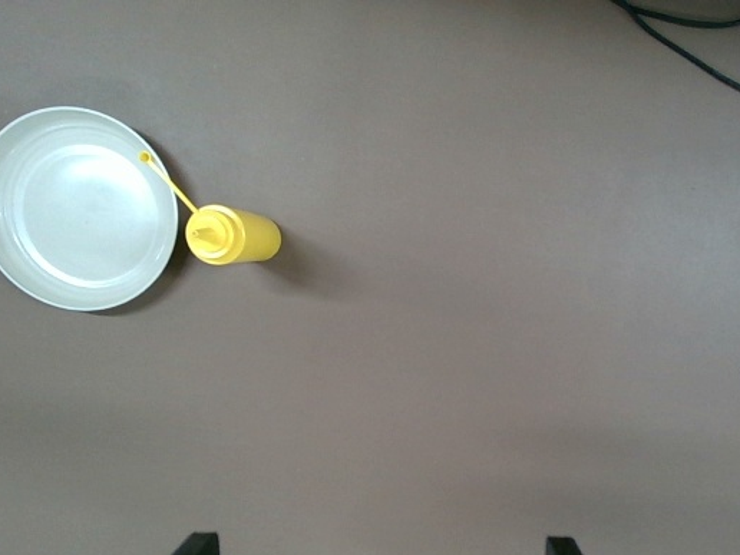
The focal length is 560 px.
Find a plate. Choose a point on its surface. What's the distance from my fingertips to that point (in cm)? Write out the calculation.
Where the fingertips would meet: pixel (387, 548), depth ~ 16.4 cm
Plate: pixel (78, 218), depth ~ 56.8 cm
Forward = object depth - fingertip depth = 56.8 - 16.4 = 40.4 cm
Right of the fingertips ~ -34.6 cm
Down from the fingertips ~ -19.2 cm
Distance = sqrt(forward**2 + right**2 + down**2) = sqrt(40.4**2 + (-34.6)**2 + (-19.2)**2) = 56.6 cm
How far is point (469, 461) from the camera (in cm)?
62.6
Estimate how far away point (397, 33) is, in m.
0.556
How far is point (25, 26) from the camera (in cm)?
54.4
